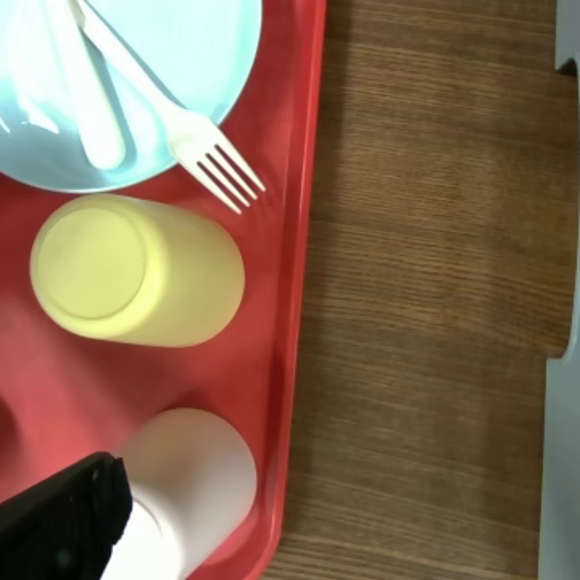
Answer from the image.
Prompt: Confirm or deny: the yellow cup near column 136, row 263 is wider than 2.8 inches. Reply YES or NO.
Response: NO.

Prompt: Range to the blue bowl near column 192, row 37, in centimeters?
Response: I'd say 28.3 centimeters.

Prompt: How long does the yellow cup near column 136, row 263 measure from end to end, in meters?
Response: I'd guess 0.098 meters.

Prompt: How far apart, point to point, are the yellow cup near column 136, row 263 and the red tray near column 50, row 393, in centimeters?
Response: Best guess: 14.0 centimeters.

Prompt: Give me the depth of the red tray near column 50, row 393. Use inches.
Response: The depth is 11.3 inches.

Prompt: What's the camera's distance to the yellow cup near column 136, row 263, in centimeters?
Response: 19.6 centimeters.

